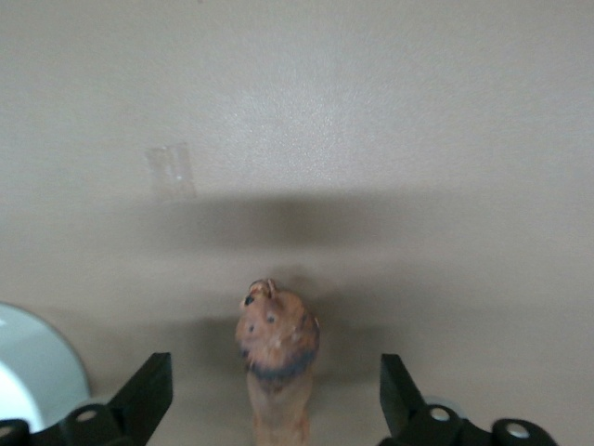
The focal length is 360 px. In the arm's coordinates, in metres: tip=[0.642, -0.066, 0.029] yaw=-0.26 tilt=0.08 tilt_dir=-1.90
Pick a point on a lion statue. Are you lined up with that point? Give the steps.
Lion statue: at (277, 349)
Going straight down, the gripper lands at: (277, 363)
Offset right in the picture ≈ 0.002 m
Offset up in the picture ≈ 0.022 m
Picture right, in the arm's axes = (cos(yaw), sin(yaw)) = (cos(-0.26), sin(-0.26)) = (0.966, -0.257)
Picture up, in the arm's axes = (-sin(yaw), cos(yaw)) = (0.257, 0.966)
Move = offset right × picture right + offset up × picture up = 0.002 × (0.966, -0.257) + 0.022 × (0.257, 0.966) = (0.008, 0.021) m
New position = tip + move = (0.642, -0.066) + (0.008, 0.021) = (0.650, -0.045) m
Distance to move = √(0.008² + 0.021²) = 0.022 m
Lined up (within 0.02 m)? 0.022 ≥ 0.02, so no
